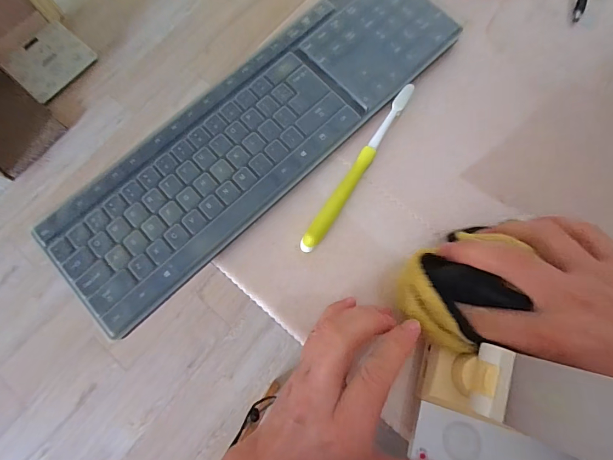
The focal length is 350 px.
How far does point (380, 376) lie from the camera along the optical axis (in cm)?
23.4

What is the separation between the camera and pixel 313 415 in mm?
239

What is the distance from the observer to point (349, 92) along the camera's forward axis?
12.71 inches

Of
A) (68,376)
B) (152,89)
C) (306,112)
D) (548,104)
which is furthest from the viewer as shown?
(152,89)

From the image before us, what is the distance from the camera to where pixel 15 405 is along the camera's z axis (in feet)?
3.213

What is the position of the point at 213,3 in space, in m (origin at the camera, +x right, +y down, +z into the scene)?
(-0.347, -0.845, 1.250)

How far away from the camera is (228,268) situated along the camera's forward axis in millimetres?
312

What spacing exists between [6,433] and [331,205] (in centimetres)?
122.5

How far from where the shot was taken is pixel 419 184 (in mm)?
333

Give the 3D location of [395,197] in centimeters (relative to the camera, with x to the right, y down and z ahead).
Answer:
(8.1, -3.1, 32.9)

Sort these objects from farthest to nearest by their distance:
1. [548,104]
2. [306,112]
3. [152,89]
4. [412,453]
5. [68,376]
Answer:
[152,89]
[68,376]
[548,104]
[306,112]
[412,453]

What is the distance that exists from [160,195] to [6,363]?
1109 mm

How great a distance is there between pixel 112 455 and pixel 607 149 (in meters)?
1.227

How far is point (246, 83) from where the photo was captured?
1.050 ft

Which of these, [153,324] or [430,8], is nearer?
[430,8]

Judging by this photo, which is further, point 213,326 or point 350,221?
point 213,326

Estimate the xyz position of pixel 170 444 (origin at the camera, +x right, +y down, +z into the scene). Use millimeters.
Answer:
(-372, 579, 972)

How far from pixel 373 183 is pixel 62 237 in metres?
0.276

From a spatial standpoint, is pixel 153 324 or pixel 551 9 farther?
pixel 153 324

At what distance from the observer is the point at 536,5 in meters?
0.378

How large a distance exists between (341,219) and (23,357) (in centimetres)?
116.1

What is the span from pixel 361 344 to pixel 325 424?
5.5cm

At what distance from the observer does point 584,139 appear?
35.0 cm
